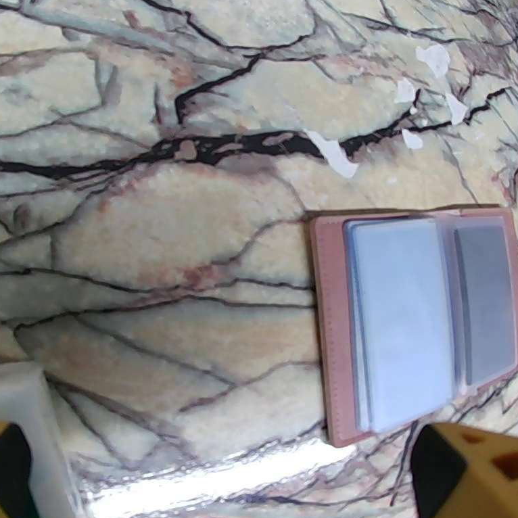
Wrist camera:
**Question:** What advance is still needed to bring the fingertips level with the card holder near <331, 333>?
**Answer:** 8.2 cm

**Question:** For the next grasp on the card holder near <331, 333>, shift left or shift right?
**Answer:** right

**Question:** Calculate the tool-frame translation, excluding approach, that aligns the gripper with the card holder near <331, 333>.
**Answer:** right: 5.5 cm, then down: 4.0 cm

